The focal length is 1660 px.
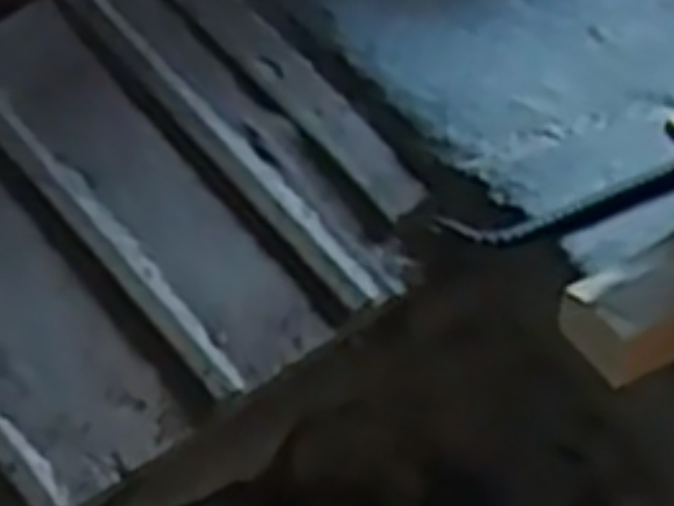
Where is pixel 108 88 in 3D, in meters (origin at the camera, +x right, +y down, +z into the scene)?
(-0.281, -0.202, 2.042)

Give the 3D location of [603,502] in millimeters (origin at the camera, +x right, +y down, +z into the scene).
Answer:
(285, 266, 1773)

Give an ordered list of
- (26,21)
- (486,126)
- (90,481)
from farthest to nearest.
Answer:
(26,21), (486,126), (90,481)

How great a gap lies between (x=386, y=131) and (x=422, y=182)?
100 millimetres

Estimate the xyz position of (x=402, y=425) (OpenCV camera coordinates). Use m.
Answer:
(0.069, 0.184, 1.768)

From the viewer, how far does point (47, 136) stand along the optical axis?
2.017 metres

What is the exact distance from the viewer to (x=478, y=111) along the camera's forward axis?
190.0 centimetres

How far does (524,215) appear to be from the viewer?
1.720m

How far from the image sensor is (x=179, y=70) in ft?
6.651

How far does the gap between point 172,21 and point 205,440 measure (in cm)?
62.0

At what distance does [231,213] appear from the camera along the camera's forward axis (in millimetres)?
1877

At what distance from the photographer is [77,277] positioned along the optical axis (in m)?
1.852

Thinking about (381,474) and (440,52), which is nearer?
(381,474)

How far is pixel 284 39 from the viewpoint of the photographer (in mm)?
2017

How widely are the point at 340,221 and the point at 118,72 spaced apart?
39.9 cm

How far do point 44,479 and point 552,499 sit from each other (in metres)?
0.542

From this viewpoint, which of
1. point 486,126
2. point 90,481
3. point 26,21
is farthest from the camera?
point 26,21

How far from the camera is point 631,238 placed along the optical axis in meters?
1.671

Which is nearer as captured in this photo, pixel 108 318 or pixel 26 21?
pixel 108 318

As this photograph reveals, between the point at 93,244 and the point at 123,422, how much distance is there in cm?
24.8

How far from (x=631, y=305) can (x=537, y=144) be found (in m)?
0.360

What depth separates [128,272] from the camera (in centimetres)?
183.3
